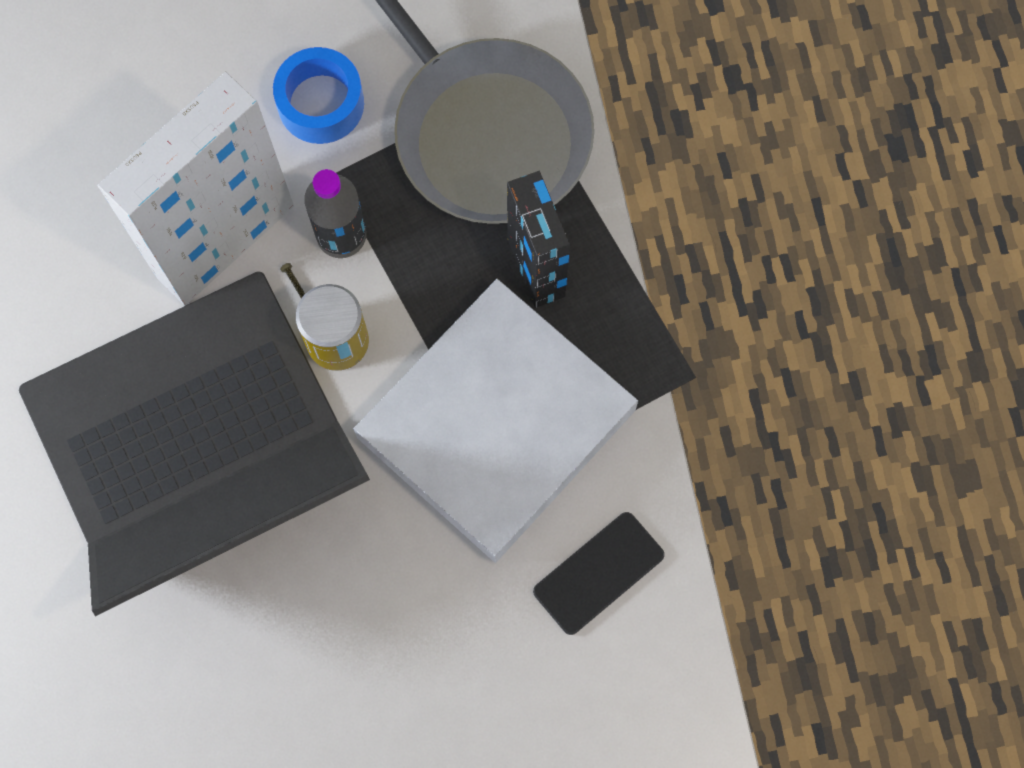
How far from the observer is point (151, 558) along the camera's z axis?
5.976 feet

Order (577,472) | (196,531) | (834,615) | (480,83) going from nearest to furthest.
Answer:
(196,531), (577,472), (480,83), (834,615)

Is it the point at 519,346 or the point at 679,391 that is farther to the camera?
the point at 679,391

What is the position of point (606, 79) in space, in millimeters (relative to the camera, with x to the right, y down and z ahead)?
(168, -540, 3010)

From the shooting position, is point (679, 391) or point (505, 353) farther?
point (679, 391)

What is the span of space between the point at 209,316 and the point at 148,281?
92 millimetres

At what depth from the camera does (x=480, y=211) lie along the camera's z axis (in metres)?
2.05

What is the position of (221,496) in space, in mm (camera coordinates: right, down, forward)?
(-326, 126, 1905)

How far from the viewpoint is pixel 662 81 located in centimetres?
300.9

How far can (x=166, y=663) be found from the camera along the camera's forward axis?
1.92m

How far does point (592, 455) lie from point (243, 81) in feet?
2.10

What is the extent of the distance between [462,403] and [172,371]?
34.8cm

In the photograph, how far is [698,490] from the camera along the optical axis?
9.247ft

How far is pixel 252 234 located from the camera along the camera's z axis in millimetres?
2021

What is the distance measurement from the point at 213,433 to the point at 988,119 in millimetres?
1649

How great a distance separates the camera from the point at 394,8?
205.9cm

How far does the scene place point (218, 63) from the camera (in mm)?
2106

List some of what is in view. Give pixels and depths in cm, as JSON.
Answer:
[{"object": "box", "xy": [496, 419], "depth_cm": 193.4}, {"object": "can", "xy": [332, 327], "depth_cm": 190.3}]
